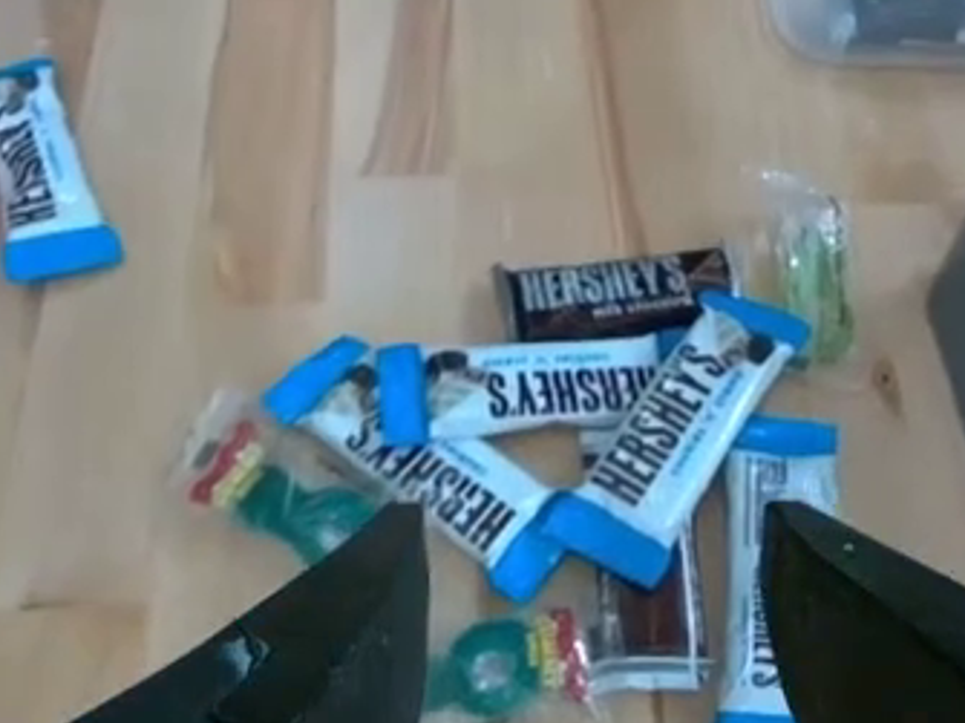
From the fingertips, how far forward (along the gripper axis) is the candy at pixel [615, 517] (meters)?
0.124 m.
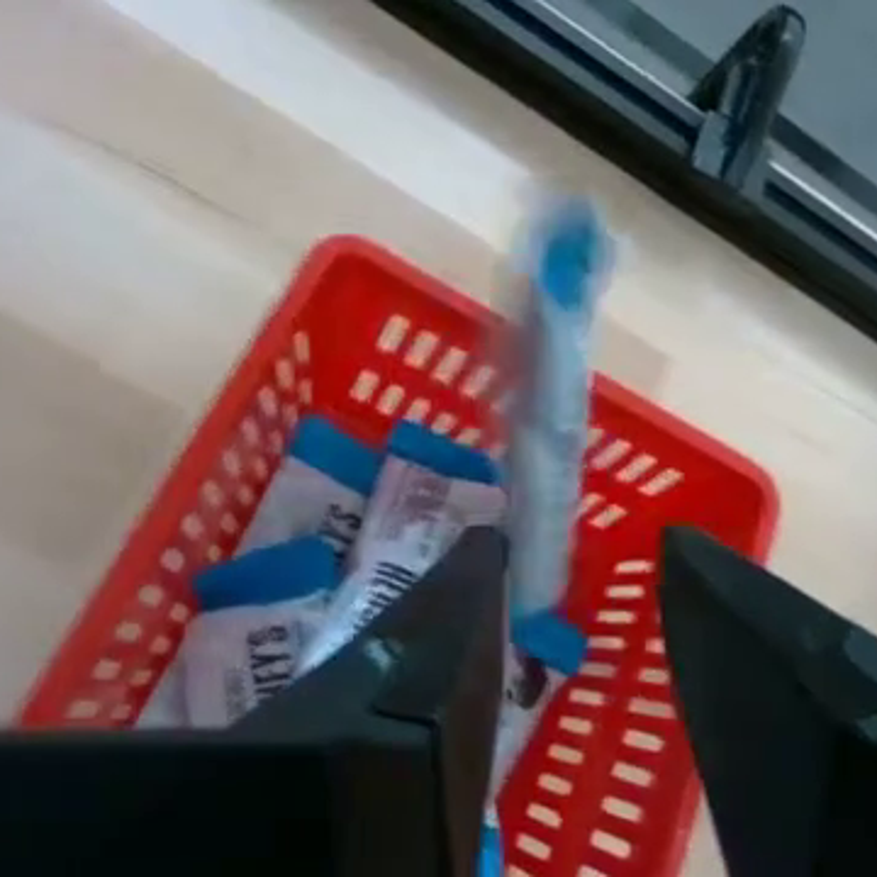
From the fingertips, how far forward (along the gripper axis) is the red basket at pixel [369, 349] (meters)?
0.076 m.
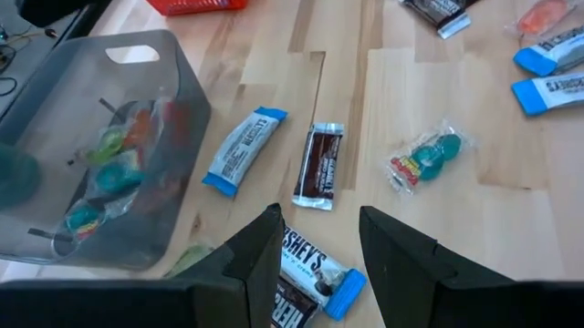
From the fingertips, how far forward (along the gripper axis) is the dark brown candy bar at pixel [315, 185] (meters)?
0.117 m.
